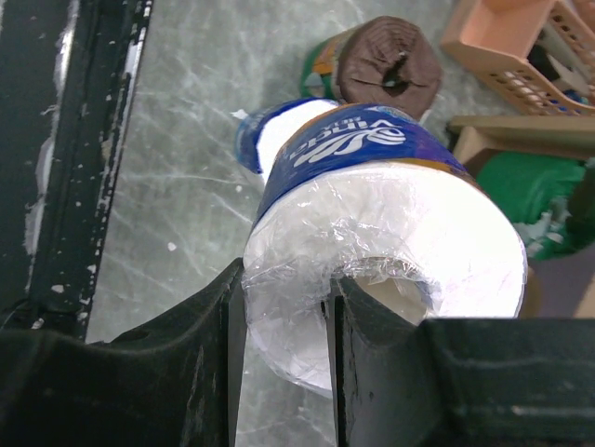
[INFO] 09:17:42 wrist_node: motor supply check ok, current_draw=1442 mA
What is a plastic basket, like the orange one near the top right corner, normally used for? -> Holding and organising small items
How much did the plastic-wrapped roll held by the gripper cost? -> The photo doesn't show a price, so I can't tell what it cost.
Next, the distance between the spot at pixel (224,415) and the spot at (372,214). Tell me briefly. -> roughly 7.1 cm
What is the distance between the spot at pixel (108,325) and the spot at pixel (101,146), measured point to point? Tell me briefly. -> About 21.4 cm apart.
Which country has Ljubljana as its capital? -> Slovenia
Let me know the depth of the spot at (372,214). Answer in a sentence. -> That's 11.7 cm.
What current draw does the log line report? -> The log line reports a current draw of 1442 mA.
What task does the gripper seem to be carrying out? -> Picking up a plastic-wrapped roll
